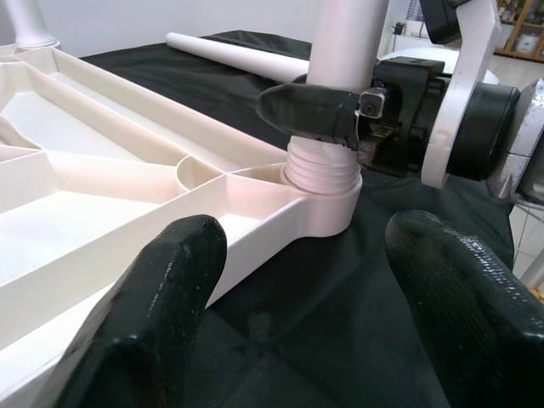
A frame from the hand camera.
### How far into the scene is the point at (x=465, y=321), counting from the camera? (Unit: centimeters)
6 centimeters, roughly.

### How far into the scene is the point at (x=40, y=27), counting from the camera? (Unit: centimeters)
43 centimeters, roughly.

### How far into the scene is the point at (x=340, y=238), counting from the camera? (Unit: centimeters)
23 centimeters, roughly.

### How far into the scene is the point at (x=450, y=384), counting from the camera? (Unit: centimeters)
7 centimeters, roughly.

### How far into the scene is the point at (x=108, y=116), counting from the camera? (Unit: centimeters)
30 centimeters, roughly.

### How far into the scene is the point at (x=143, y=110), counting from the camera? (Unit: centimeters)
34 centimeters, roughly.

